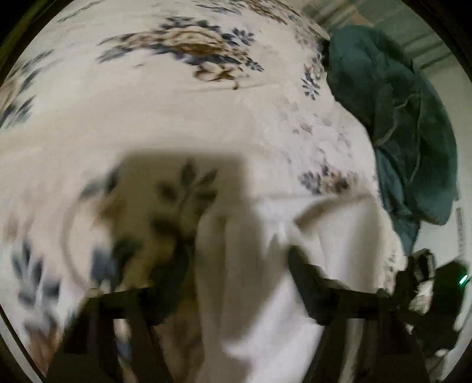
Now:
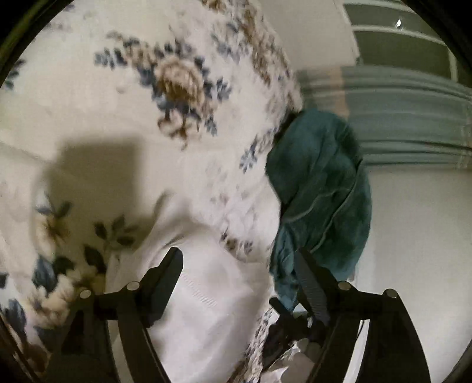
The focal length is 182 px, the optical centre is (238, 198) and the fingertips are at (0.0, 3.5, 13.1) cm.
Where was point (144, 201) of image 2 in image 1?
[214, 144]
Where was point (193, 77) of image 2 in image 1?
[207, 35]
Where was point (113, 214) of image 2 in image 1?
[177, 168]
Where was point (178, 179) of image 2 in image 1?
[245, 115]
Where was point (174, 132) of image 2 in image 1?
[217, 77]
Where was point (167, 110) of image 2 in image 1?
[198, 63]
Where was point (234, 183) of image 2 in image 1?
[309, 111]
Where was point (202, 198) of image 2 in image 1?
[282, 129]
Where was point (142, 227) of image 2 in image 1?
[220, 173]
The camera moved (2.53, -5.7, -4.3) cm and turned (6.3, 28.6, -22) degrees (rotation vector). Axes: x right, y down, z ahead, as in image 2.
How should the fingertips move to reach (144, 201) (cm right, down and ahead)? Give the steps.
Same point in image 1: (214, 144)
Lens distortion: small
Corrected for the turn = (214, 144) rotated by (-6.3, -28.6, 22) degrees = (135, 132)
Shift in y = 132 - 201 = -69 px
Pixels from centre = 132 - 198 = -66 px
Depth = (focal length * move down - pixels from centre * move ahead) / shift = (182 * (-5.7) - (-66) * (-4.3)) / (-69) = (-1037.4 - 283.8) / (-69) = -1321.2 / (-69) = 19.1 cm
Right of the camera: about -10.9 cm
Down from the camera: about 0.3 cm
From the fingertips = (right, down, depth) - fingertips = (-10.9, 0.3, 19.1) - (0.0, 3.5, 13.1) = (-10.9, -3.2, 6.0) cm
Would the fingertips close on that exact spot? no
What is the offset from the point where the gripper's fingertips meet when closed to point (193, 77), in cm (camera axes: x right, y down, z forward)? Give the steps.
Same point in image 1: (207, 35)
Lens distortion: too large to triangulate
Estimated depth: about 24.0 cm
Right of the camera: about -7.3 cm
Down from the camera: about -19.6 cm
From the fingertips = (right, down, depth) - fingertips = (-7.3, -19.6, 24.0) - (0.0, 3.5, 13.1) = (-7.3, -23.1, 10.9) cm
Would the fingertips close on that exact spot? no
